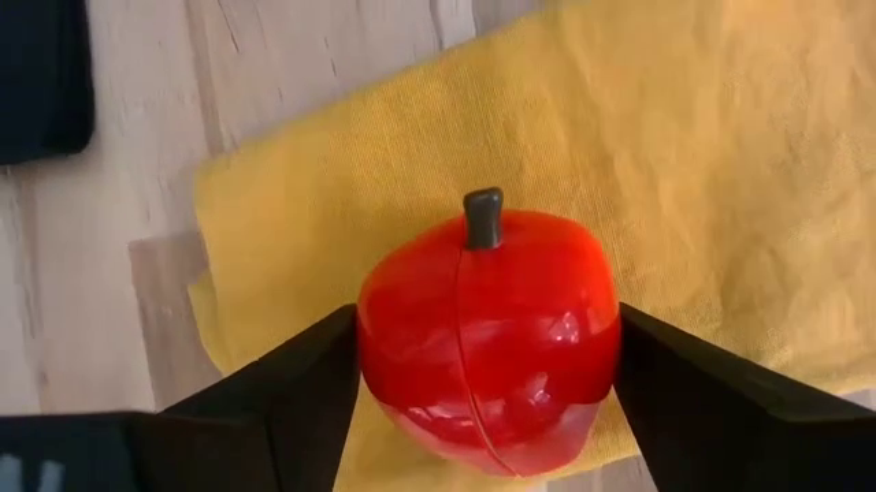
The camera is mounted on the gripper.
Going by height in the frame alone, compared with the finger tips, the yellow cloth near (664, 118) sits higher.
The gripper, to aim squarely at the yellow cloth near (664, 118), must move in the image up.
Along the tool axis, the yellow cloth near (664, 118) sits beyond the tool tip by 2cm.
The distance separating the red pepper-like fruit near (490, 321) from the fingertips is 3cm.
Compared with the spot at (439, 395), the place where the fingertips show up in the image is higher.
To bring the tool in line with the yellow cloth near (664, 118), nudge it right.
